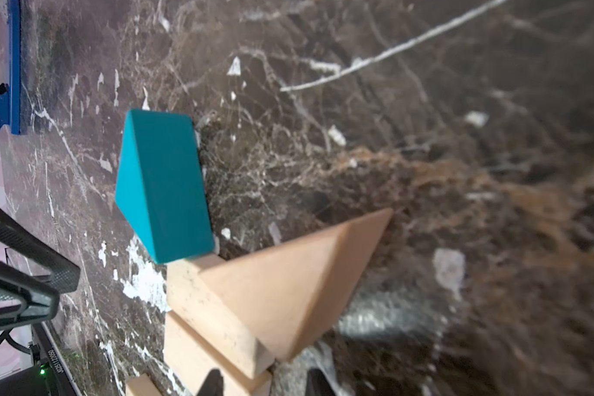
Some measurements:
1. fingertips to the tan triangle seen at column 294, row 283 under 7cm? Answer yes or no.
yes
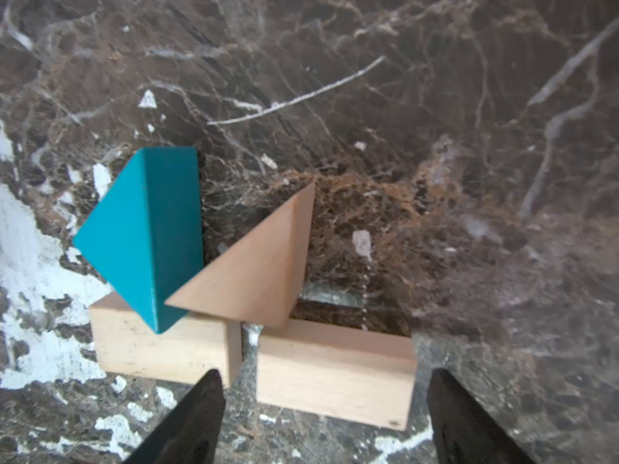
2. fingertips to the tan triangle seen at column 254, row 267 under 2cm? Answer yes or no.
no
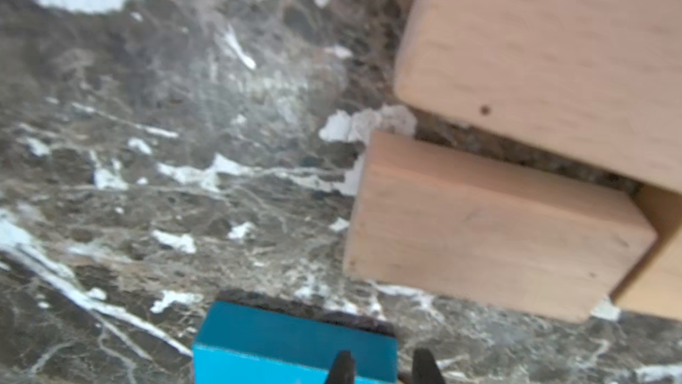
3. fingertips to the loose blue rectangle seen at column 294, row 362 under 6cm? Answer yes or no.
yes
